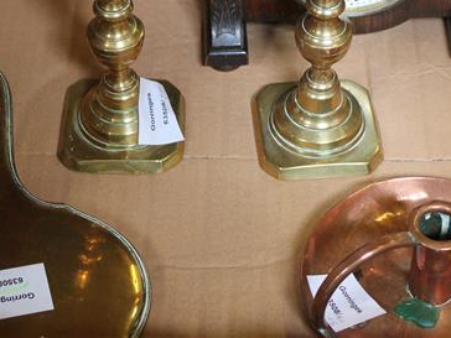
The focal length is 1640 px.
(1) If I'm looking through this camera, how far away is the label on copper chamberstick at column 346, row 303 in millimeters? Just the number.
Solution: 1038
(2) Find the depth of the spot at column 283, row 93. Report lengths in millimeters. Just the number.
Solution: 1156
(3) camera to the brass candlestick at column 324, row 40 distance pls
Report lengths in millimeters. Just the number.
Solution: 1056
